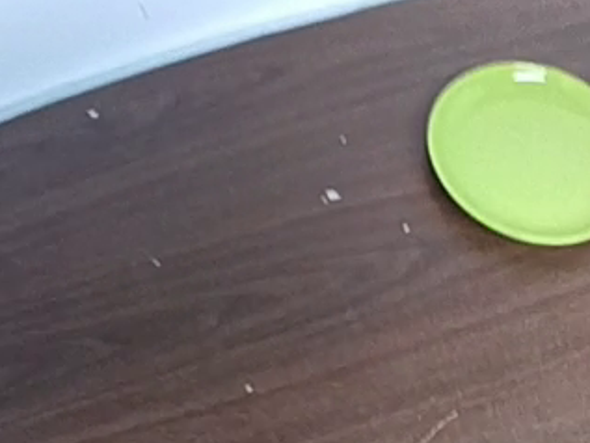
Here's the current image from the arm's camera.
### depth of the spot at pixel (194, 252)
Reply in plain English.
The spot at pixel (194, 252) lies at roughly 41.7cm from the camera.

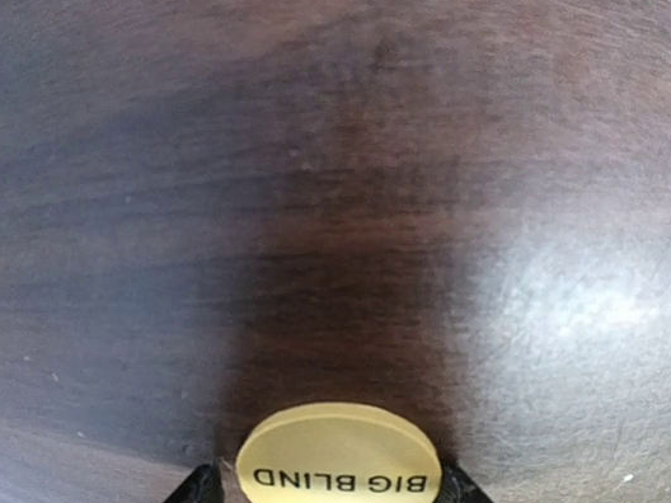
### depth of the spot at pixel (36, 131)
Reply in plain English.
The spot at pixel (36, 131) lies at roughly 6.5cm from the camera.

